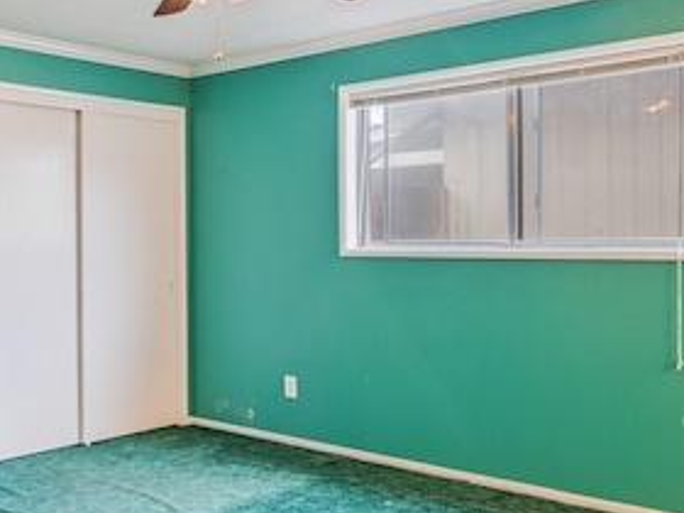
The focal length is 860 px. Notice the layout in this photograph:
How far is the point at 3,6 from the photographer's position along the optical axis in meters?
3.82

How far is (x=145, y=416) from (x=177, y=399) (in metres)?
0.27

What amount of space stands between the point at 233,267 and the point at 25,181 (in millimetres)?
1376

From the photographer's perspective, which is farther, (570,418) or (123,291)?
(123,291)

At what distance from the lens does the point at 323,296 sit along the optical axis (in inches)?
192

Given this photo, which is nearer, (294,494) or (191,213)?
(294,494)

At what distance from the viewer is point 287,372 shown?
5.04 meters

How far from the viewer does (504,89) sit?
4307 millimetres

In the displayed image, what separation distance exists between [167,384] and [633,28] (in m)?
3.27

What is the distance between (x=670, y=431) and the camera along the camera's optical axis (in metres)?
3.86

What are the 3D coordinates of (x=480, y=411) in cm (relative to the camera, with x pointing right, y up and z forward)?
(64, -75, 435)

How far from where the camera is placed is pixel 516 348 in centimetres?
423

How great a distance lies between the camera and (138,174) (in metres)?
5.16

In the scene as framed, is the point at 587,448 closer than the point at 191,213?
Yes

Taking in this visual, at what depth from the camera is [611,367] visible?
399cm

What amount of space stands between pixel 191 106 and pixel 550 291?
2.57 meters

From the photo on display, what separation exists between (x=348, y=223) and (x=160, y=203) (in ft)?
4.21

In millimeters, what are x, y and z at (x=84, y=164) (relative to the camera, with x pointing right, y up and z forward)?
(-1498, 534, 4842)

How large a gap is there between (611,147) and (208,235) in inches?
95.7

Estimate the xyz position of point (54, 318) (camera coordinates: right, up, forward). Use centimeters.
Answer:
(-164, -36, 474)

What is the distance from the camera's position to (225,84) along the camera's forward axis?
5285mm
